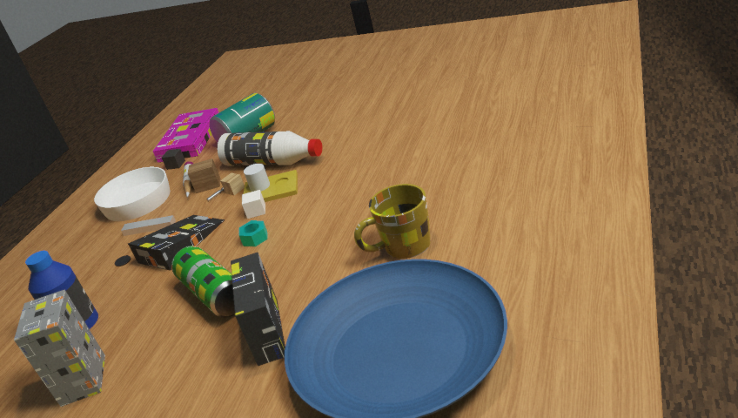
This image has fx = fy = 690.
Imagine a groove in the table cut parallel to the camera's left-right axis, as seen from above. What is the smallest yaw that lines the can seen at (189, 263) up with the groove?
About 52 degrees
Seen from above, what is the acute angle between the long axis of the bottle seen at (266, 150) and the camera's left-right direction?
About 21 degrees
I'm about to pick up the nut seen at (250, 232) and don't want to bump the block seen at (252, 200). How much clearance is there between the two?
About 4 cm
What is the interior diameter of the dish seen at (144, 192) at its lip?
About 13 cm
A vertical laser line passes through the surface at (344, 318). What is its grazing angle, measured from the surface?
About 67 degrees
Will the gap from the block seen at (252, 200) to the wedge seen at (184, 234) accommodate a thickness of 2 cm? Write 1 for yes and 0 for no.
1
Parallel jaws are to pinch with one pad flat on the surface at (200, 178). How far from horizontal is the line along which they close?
About 0 degrees
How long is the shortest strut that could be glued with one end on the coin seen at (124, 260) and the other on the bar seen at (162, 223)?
About 6 cm
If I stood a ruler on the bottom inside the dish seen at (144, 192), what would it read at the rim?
About 3 cm
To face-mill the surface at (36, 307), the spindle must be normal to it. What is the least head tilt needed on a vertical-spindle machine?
About 0 degrees
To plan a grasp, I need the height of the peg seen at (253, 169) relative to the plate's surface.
About 3 cm
